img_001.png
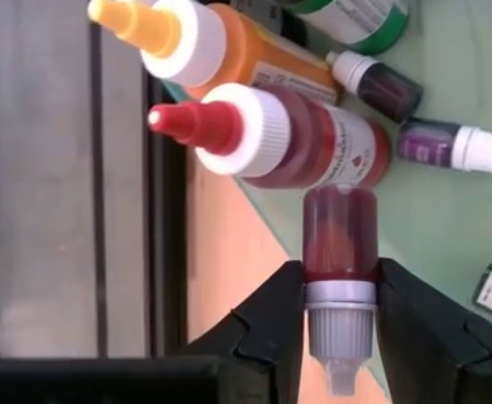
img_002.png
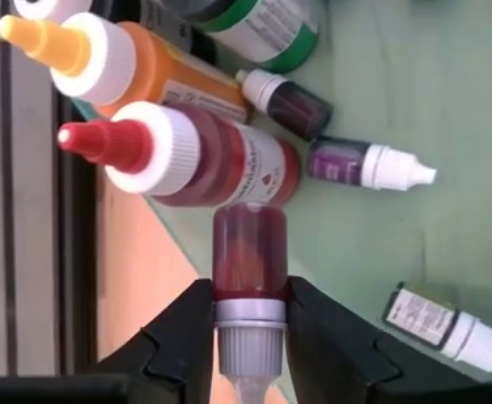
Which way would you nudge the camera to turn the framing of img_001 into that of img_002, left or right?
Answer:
right
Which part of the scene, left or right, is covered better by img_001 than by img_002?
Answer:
left
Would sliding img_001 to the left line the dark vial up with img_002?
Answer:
yes
